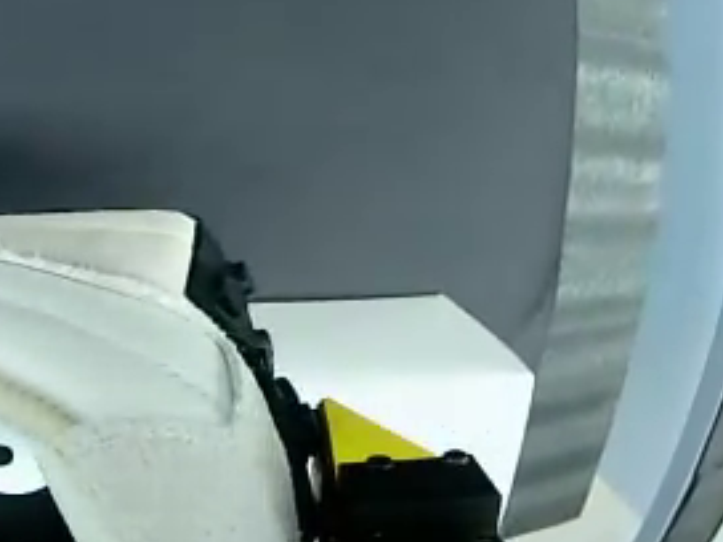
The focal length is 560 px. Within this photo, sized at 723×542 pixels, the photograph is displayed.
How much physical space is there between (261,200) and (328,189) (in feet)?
0.16

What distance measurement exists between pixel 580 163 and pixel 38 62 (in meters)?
0.44

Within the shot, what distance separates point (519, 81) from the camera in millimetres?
420

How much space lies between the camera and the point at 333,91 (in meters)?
0.38

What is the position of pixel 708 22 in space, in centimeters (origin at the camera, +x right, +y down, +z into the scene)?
(51.4, -32.5, 63.6)

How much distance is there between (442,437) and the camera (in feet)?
1.04

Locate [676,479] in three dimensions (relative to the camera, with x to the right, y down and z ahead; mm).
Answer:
(499, 339, 739)

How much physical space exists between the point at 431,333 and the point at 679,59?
646 millimetres

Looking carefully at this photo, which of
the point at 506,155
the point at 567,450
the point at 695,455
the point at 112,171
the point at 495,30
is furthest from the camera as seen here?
the point at 695,455

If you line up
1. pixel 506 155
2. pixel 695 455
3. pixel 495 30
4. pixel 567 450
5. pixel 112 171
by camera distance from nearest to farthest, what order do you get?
1. pixel 112 171
2. pixel 495 30
3. pixel 506 155
4. pixel 567 450
5. pixel 695 455

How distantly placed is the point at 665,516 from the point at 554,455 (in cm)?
39.7

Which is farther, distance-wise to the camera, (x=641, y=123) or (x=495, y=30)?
(x=641, y=123)

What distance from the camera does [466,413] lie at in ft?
1.04

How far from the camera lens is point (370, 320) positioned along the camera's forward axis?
39.3 cm

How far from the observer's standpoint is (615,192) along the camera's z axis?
1.574ft

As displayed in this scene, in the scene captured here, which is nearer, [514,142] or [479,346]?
[479,346]

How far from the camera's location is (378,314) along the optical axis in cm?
40.2

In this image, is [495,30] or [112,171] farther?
[495,30]

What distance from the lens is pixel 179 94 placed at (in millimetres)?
352

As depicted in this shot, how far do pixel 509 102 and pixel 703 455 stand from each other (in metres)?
0.64

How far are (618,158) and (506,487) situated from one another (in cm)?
30.2

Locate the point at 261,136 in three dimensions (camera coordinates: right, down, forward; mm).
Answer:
(-69, -93, 377)

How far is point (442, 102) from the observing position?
16.01 inches
